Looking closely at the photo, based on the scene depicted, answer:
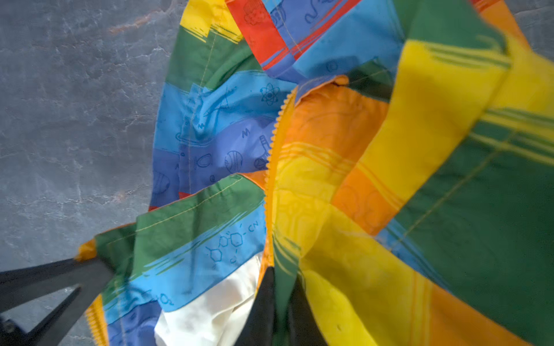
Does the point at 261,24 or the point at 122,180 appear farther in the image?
the point at 122,180

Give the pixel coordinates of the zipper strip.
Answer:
(271, 156)

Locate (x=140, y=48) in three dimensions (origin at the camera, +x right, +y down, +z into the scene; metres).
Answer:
(-0.144, -0.114, 0.200)

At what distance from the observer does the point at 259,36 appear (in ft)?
0.51

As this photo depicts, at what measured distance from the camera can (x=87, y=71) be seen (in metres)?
0.22

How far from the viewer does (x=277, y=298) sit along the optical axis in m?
0.07

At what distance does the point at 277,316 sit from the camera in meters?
0.06

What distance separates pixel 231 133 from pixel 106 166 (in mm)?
176

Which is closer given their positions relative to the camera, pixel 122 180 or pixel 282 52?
pixel 282 52

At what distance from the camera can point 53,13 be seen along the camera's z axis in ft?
0.71

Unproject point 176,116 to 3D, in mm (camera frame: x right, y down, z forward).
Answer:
(-97, -44, 183)

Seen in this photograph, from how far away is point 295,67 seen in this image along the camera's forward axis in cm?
14.5

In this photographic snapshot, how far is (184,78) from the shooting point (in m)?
0.18

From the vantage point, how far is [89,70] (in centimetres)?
21.6

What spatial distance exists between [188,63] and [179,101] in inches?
1.32

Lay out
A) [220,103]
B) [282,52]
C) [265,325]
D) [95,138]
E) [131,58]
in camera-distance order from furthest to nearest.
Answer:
1. [95,138]
2. [131,58]
3. [220,103]
4. [282,52]
5. [265,325]

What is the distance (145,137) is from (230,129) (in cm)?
11.4

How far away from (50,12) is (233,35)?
0.750 ft
